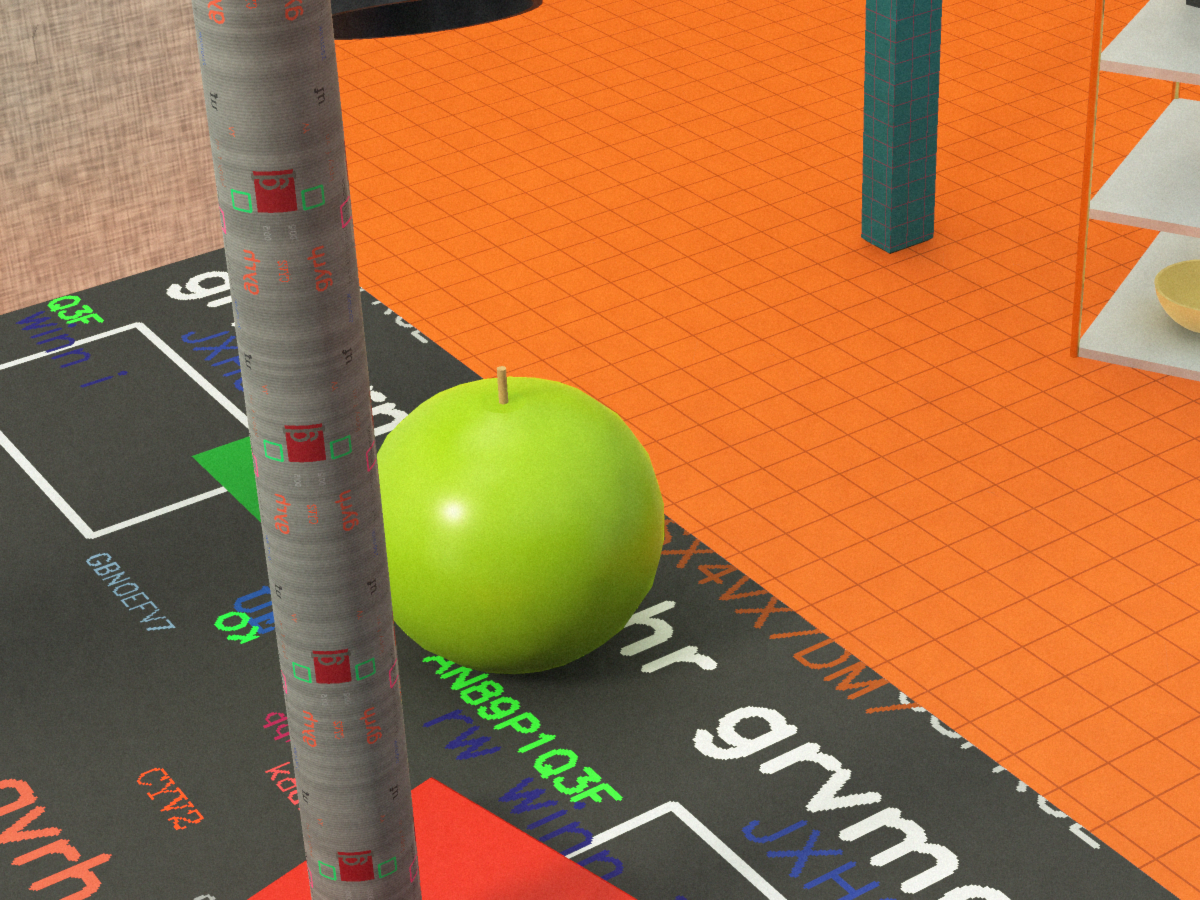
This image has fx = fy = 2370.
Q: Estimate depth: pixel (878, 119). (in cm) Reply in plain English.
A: Pixel (878, 119) sits about 236 centimeters away.
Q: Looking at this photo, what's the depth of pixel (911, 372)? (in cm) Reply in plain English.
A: 221 centimeters or so.
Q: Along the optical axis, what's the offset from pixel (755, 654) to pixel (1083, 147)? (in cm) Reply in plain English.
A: Looks like 197 centimeters.
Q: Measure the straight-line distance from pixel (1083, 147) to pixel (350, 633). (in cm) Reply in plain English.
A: 227 centimeters or so.
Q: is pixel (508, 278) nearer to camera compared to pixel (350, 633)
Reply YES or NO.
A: NO
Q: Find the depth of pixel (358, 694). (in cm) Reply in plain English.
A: About 47 centimeters from the camera.
